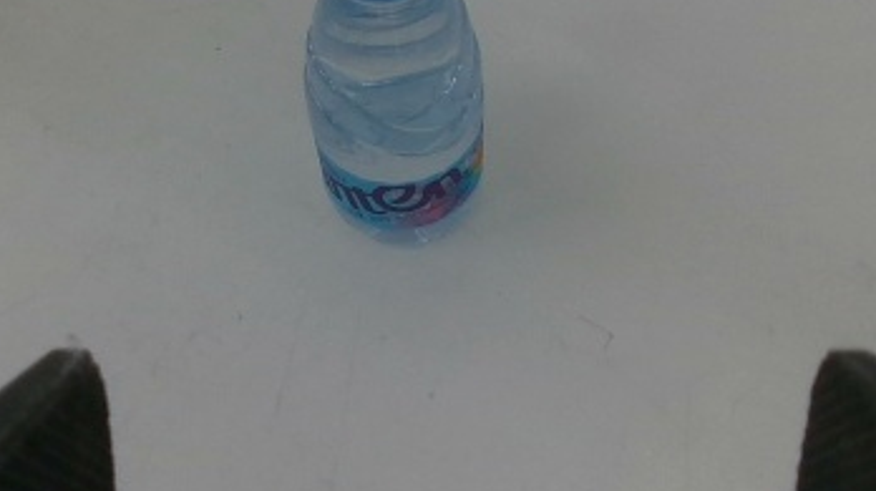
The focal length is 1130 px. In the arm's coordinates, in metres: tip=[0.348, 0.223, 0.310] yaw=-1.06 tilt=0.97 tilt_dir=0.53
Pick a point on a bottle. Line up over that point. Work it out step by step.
Bottle: pixel (396, 56)
Spot straight below the gripper: below the picture
Error right in the picture ≈ -0.010 m
Error up in the picture ≈ 0.183 m
Picture right, in the arm's axes = (cos(yaw), sin(yaw)) = (cos(-1.06), sin(-1.06)) = (0.489, -0.872)
Picture up, in the arm's axes = (-sin(yaw), cos(yaw)) = (0.872, 0.489)
Move = error right × picture right + error up × picture up = -0.010 × (0.489, -0.872) + 0.183 × (0.872, 0.489) = (0.155, 0.098) m
Goal = tip + move = (0.348, 0.223) + (0.155, 0.098) = (0.503, 0.321) m
Distance to move = √(0.155² + 0.098²) = 0.183 m
Lined up to begin with (within 0.02 m)? 0.183 ≥ 0.02, so no
